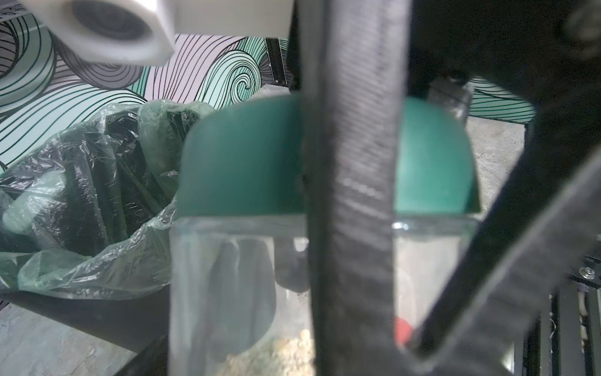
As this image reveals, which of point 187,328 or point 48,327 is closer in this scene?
point 187,328

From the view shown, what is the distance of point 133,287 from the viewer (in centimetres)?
17.1

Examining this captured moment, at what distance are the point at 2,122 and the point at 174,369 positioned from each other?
0.577 metres

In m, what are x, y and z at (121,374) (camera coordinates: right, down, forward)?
(-0.049, 0.047, 0.072)

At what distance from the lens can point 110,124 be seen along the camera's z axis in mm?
281

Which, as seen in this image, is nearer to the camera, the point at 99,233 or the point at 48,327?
the point at 99,233

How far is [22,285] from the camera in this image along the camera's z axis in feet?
0.487

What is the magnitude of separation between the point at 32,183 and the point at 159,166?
10.6 centimetres

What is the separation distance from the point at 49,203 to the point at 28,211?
0.016m

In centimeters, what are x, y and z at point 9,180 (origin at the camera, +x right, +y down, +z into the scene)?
(-25.9, -0.7, 23.8)

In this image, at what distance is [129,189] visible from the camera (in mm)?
314

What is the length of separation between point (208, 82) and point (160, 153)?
0.459 m

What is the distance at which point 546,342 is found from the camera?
291 millimetres

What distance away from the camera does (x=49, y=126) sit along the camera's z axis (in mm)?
464

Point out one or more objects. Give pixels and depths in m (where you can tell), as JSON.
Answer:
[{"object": "bin", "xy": [64, 272], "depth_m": 0.152}, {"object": "oatmeal", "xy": [264, 372]}, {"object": "closed jar", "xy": [232, 272]}]

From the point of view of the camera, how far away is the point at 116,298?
171 millimetres

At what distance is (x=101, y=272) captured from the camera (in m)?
0.153

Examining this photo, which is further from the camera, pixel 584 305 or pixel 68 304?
pixel 584 305
